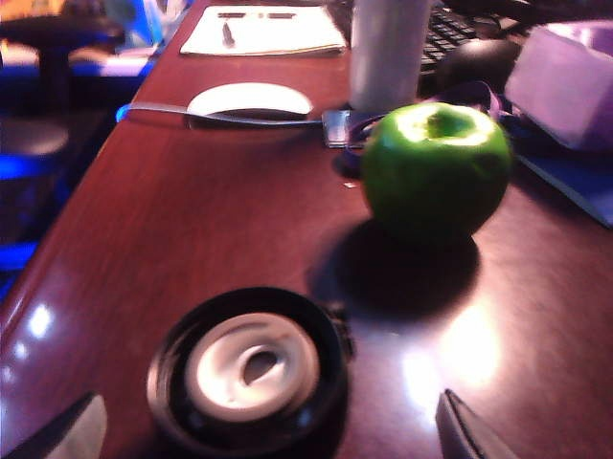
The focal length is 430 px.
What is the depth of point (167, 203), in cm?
28.6
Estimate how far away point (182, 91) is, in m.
0.463
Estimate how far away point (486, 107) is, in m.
0.386
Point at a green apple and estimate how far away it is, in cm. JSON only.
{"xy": [437, 157], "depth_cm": 20.9}
